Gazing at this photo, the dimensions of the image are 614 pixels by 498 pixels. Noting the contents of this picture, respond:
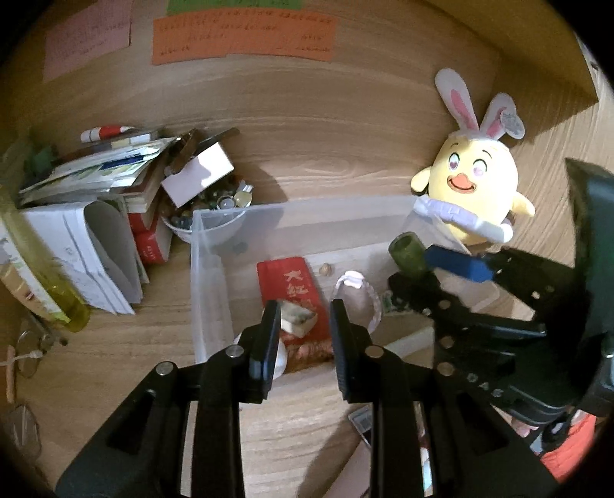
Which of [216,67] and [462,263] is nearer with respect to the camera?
[462,263]

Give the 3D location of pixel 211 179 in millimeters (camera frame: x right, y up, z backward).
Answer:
(-94, 67, -214)

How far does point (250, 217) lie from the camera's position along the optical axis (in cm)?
21.5

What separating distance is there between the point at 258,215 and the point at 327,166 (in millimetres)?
159

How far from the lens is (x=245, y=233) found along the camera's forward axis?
22.6 centimetres

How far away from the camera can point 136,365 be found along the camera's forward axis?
0.154 metres

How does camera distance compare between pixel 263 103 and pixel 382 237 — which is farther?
pixel 382 237

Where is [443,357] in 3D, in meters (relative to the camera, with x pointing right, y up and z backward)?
(0.061, -0.049, -0.084)

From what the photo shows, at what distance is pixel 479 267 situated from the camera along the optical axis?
0.135 m

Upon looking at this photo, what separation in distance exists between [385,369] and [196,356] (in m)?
0.097

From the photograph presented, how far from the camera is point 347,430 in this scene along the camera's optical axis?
14.6 cm

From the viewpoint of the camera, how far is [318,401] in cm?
16.4

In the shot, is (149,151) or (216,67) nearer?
(149,151)

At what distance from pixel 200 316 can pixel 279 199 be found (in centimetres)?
24.2

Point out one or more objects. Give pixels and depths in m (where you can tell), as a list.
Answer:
- red packet (290,284): 0.233 m
- green cylinder (407,255): 0.250 m
- small translucent block (297,318): 0.178 m
- clear plastic bin (215,268)
- yellow-green bottle (42,276)
- braided pink-white bracelet (365,291)

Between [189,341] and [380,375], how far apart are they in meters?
0.185

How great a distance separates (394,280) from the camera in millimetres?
149

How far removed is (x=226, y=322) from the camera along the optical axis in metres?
0.199
